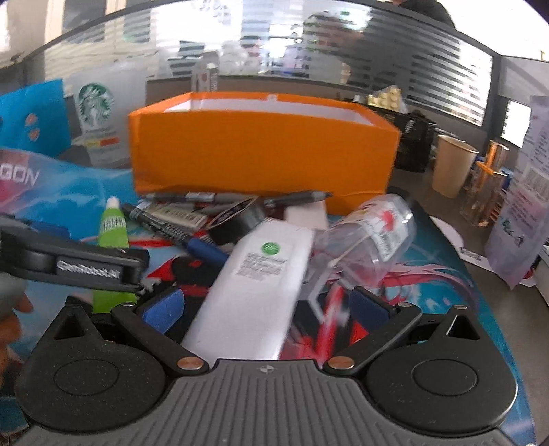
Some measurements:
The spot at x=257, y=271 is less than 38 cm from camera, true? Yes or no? Yes.
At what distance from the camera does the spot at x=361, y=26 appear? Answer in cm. Approximately 37.9 cm.
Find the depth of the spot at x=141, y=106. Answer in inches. Approximately 14.3 in.
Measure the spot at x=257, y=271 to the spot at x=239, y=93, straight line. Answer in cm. Approximately 32.9 cm.
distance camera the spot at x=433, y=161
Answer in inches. Approximately 18.4 in.
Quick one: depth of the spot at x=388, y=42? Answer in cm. Approximately 38.5 cm.
